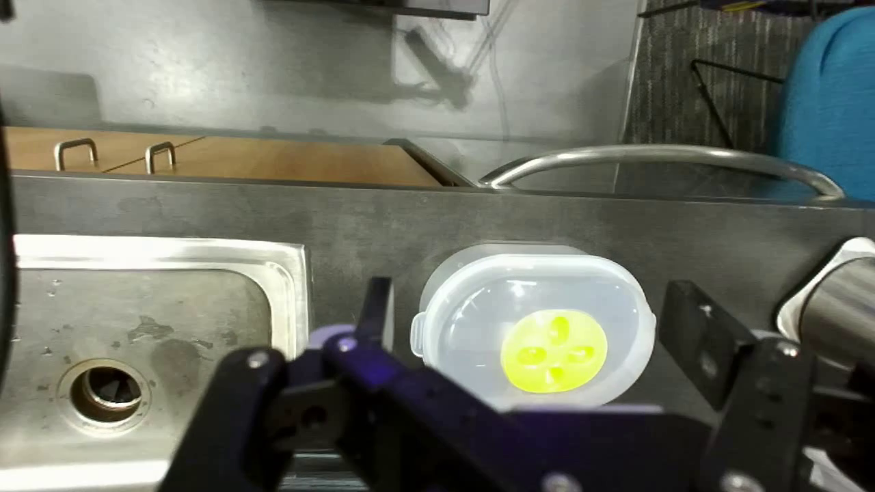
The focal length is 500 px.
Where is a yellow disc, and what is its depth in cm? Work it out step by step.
Location: (554, 347)
Edge pixels: (501, 351), (606, 351)
Apparent size = 606 - 501 = 105 px
Real size ≈ 10.8 cm
Depth = focal length * real size / apparent size = 500 * 10.8 / 105 = 51.4 cm
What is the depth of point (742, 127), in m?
1.673
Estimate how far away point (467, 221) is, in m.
0.557
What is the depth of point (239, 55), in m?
1.334
